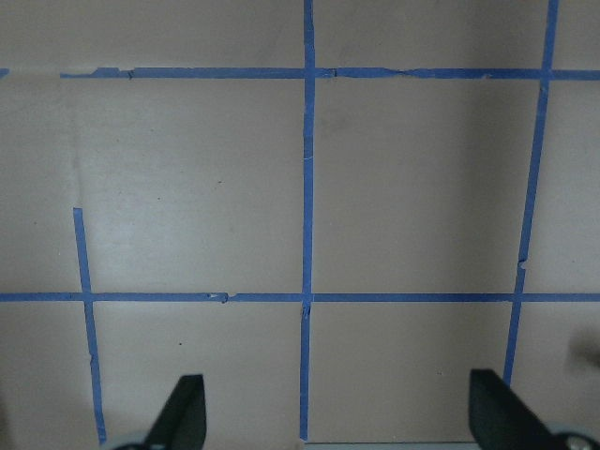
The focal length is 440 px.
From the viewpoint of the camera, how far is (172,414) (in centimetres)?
11.9

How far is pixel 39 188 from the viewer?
0.46 m

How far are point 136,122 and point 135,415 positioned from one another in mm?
348

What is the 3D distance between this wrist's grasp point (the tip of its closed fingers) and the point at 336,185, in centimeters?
32.1

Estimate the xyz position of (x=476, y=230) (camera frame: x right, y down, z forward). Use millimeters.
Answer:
(191, 6, 477)

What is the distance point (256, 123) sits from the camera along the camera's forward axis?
0.45 meters

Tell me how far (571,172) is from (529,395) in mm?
270

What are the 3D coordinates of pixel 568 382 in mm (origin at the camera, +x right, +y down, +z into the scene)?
(320, 189, 521)

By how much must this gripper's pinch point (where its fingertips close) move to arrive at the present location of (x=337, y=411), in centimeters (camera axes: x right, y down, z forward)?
(3.1, 16.8, 36.8)

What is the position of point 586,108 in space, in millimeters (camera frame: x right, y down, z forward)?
(293, -121, 448)

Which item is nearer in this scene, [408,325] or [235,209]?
[235,209]

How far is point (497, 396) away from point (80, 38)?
0.47m

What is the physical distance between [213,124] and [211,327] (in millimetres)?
229

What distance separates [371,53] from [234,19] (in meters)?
0.14

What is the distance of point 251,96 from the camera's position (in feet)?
1.45

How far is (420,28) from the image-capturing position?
0.43 meters

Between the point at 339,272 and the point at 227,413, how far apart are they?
22.5cm

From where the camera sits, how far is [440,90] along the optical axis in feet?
1.45

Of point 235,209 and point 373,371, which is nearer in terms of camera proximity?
point 235,209

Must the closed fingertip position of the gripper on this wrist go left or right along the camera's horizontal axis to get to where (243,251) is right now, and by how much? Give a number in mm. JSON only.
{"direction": "left", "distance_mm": 76}

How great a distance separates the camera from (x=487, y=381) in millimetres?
134

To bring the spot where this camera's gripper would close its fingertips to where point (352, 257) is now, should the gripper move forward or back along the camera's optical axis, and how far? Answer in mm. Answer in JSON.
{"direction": "forward", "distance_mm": 323}

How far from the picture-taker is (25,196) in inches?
18.31

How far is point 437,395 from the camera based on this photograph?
1.719ft
